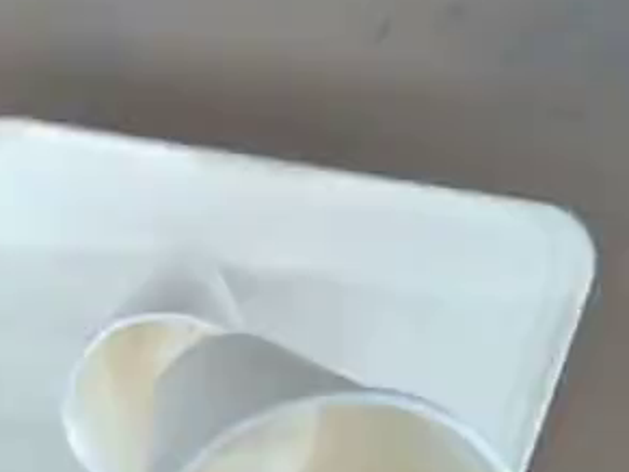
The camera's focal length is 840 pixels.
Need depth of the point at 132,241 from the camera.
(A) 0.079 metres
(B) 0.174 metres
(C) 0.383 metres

(C)

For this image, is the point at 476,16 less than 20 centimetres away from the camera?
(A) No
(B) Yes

(A)

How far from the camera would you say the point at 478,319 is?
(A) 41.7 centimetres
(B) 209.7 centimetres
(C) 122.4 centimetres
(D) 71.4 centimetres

(A)

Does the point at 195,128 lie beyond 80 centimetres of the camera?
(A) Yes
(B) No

(B)

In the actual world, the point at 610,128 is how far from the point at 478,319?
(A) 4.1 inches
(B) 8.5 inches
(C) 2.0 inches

(A)

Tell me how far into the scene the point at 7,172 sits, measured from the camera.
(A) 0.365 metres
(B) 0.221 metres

(A)

